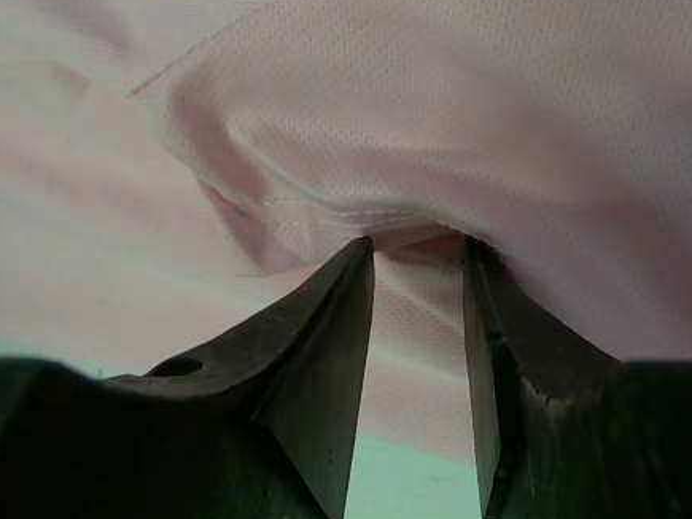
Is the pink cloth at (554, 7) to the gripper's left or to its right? The pink cloth at (554, 7)? right.
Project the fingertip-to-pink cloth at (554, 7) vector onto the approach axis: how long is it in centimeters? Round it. About 2 cm.
